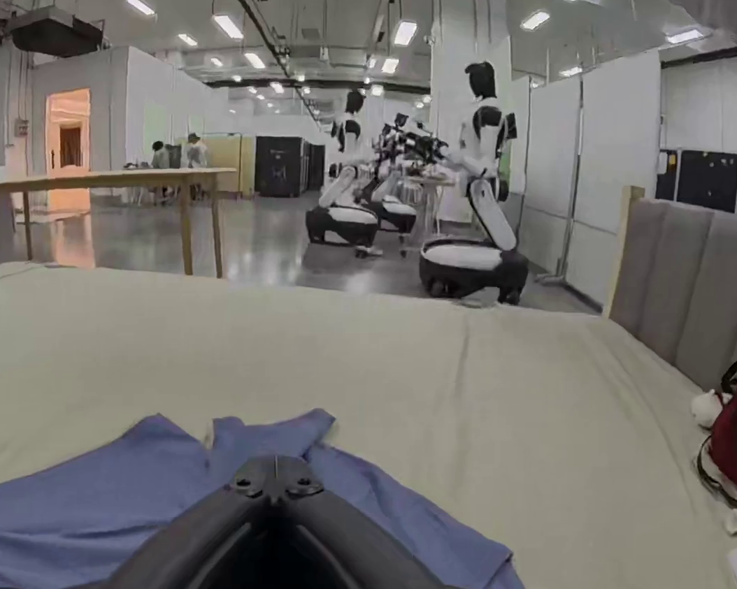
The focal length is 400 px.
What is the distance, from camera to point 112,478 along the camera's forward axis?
1.020ft

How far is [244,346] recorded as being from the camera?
2.192 feet

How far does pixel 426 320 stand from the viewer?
90.1 cm

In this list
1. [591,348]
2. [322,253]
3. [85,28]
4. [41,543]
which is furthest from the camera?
[85,28]

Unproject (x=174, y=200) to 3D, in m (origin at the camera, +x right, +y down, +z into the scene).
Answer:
(-3.432, -1.720, 6.395)

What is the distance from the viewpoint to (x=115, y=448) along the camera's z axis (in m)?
0.356

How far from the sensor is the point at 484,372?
0.676 metres

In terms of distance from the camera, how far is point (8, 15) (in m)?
3.726

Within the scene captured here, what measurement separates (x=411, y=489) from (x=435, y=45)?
6.321 m

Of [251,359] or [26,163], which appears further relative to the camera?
[26,163]

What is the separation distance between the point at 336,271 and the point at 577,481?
9.008 ft

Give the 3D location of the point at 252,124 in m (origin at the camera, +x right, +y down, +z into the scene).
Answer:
(-2.255, -3.514, 7.369)

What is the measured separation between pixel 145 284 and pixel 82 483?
2.457ft

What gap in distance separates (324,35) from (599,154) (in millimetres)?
7156

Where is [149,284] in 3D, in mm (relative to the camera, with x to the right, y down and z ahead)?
(-578, -29, 940)

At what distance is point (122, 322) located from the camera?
2.266 feet

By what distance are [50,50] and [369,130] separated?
20.197ft

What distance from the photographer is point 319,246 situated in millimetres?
3927

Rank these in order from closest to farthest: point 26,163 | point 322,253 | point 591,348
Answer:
point 591,348
point 322,253
point 26,163

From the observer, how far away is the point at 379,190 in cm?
496.8

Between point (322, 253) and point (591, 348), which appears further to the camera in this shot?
point (322, 253)

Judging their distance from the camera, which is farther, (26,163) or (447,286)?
(26,163)

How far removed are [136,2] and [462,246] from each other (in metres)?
8.415
